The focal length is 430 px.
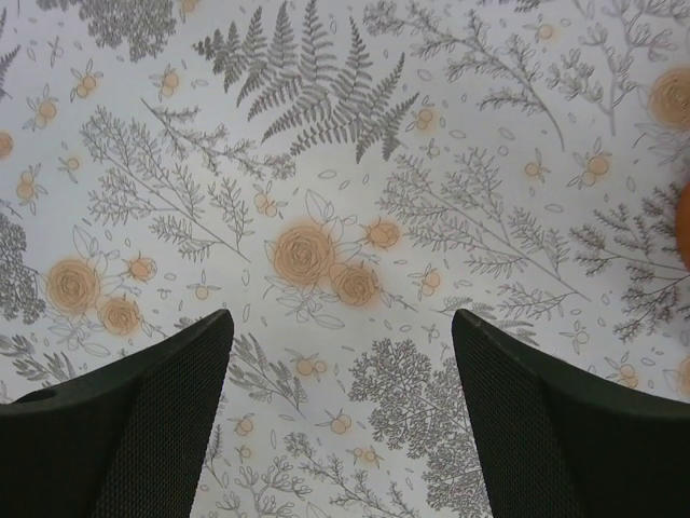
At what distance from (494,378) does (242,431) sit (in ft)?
0.789

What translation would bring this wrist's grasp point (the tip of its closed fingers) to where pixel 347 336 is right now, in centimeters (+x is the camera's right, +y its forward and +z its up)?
(0.3, 14.3, -3.1)

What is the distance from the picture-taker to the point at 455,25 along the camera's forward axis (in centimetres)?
27.7

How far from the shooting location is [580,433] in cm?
6.8

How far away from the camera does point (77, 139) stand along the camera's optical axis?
0.301 metres

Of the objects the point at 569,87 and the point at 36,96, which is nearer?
the point at 569,87

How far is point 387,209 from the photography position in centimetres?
28.6

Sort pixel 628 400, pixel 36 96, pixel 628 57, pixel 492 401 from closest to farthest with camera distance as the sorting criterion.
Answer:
pixel 628 400 → pixel 492 401 → pixel 628 57 → pixel 36 96

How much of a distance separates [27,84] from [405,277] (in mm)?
304

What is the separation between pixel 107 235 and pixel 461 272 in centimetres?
25.1

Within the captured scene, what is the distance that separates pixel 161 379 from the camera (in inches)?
3.65

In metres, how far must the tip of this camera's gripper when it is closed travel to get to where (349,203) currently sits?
0.151

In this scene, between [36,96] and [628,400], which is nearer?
[628,400]

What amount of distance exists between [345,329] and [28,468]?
24.0cm

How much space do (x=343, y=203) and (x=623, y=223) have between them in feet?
0.606

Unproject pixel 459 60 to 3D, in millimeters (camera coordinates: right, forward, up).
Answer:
(76, 278, 134)

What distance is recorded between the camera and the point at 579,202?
27.6 cm

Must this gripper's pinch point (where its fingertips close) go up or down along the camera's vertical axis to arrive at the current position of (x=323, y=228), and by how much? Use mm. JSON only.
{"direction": "up", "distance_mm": 43}

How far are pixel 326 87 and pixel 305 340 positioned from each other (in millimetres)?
173

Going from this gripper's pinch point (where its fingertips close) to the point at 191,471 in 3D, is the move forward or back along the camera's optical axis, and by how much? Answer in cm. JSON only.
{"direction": "back", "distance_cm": 3.8}

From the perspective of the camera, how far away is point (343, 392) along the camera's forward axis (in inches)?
11.57

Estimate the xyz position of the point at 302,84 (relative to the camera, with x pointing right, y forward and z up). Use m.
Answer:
(-0.029, 0.287, 0.122)

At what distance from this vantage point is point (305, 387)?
296mm

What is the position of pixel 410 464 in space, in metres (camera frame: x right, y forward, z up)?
(0.045, 0.293, -0.139)

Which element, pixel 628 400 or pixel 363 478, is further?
pixel 363 478

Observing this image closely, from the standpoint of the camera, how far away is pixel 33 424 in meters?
0.056

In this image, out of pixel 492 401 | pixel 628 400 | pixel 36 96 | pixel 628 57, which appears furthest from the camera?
pixel 36 96
